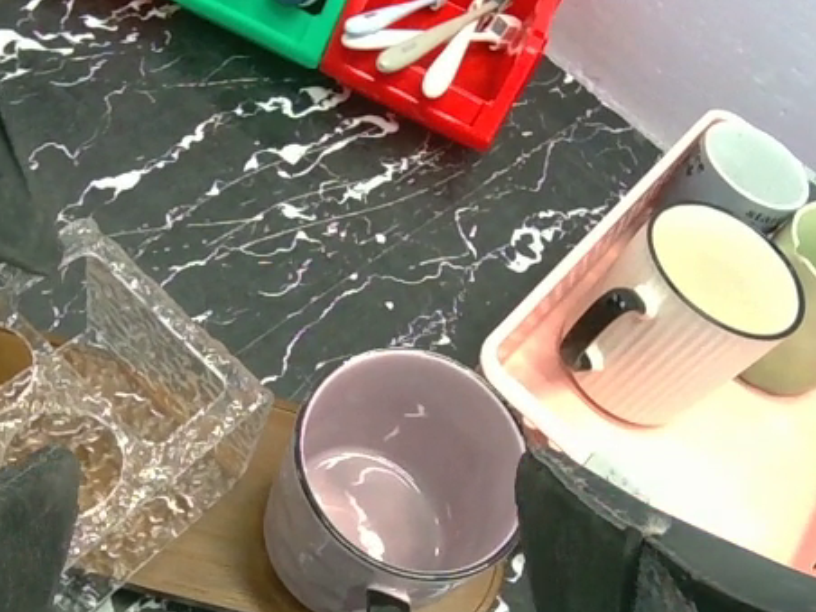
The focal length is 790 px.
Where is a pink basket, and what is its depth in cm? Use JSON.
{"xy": [813, 473], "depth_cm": 46.1}
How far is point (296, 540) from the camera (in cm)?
28.1
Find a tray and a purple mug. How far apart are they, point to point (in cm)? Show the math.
Tray: pixel (212, 573), depth: about 32.4 cm
Purple mug: pixel (392, 510), depth: about 35.0 cm
Difference across the image: about 8.0 cm
Depth difference = 35.0 - 32.4 = 2.6 cm
Total distance = sqrt(difference across the image^2 + depth difference^2) = sqrt(8.0^2 + 2.6^2) = 8.4 cm
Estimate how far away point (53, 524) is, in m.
0.136
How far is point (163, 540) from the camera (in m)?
0.316
